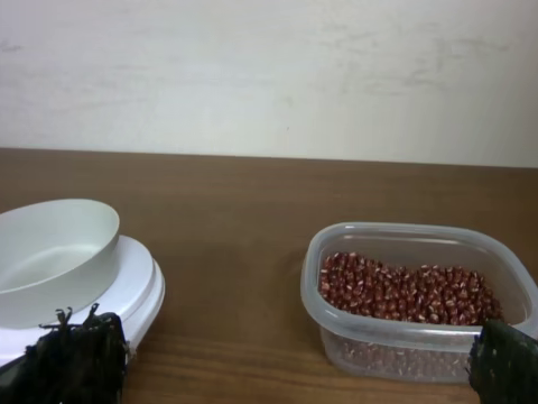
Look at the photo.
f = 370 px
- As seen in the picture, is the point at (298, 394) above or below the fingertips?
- Below
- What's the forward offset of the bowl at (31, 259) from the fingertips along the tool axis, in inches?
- 7.6in
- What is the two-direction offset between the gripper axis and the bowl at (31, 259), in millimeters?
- Left: 240mm and down: 107mm
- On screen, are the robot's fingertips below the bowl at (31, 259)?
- Yes
